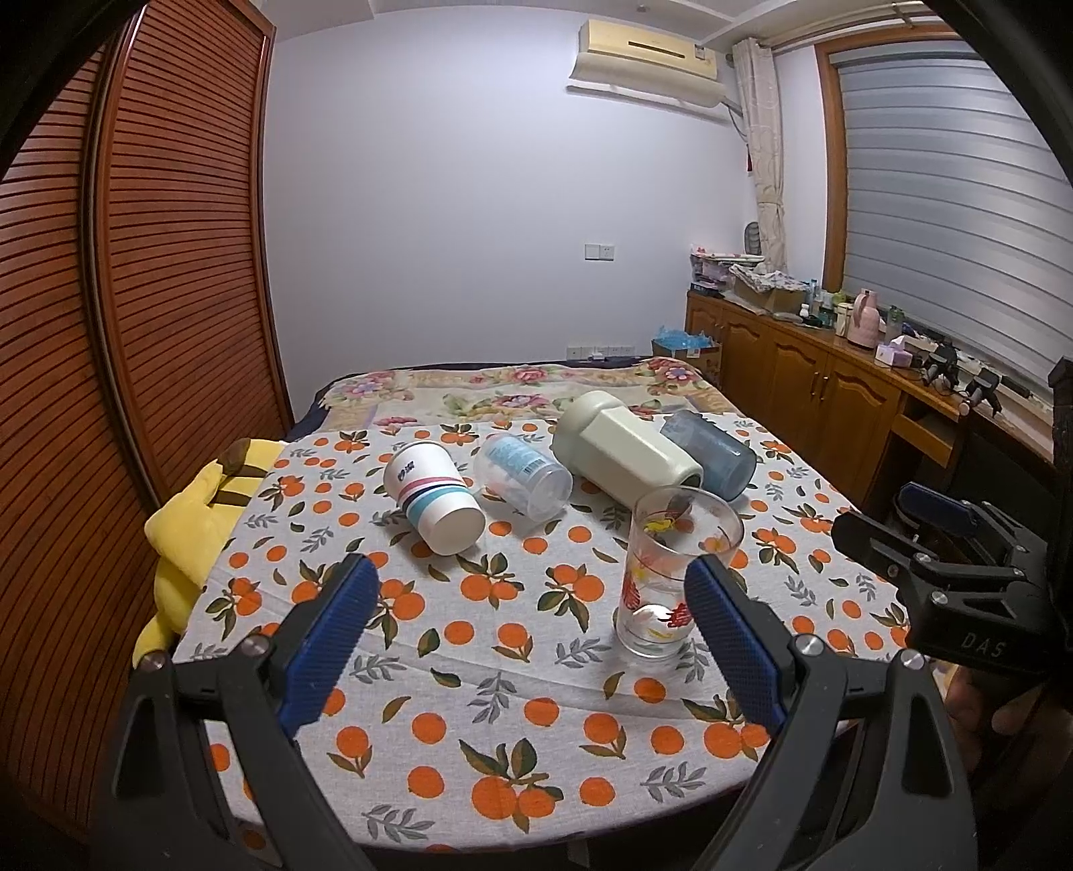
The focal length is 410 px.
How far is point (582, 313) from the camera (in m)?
2.284
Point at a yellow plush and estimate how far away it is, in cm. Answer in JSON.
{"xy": [188, 530], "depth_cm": 40.1}
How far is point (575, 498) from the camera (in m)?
0.406
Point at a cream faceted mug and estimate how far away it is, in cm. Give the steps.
Location: (623, 448)
Endpoints: (602, 489), (649, 422)
Apparent size = √((649 − 602)² + (489 − 422)²) = 82 px
Physical size ≈ 7.7 cm
Depth = focal length × physical size ÷ apparent size = 410 × 7.7 ÷ 82 = 38.5 cm
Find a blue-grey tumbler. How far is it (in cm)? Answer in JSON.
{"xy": [711, 451], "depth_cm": 39.1}
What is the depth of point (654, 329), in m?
2.408
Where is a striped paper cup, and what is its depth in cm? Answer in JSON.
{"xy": [436, 499], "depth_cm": 31.3}
